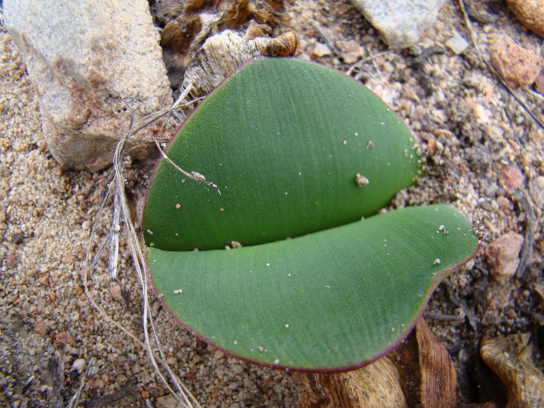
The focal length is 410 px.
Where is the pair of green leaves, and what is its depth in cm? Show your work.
Location: (309, 201)
Edges: (211, 95), (385, 351)
Span in the image = √((385 − 211)² + (351 − 95)²) = 310 px
True span ≈ 5.3 cm
Depth = focal length × true span ÷ span in the image = 410 × 5.3 ÷ 310 = 7.0 cm
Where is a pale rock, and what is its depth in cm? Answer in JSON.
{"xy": [504, 255], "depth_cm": 7.9}
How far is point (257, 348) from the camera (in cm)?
5.9
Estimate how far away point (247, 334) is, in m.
0.061
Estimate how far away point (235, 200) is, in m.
0.070
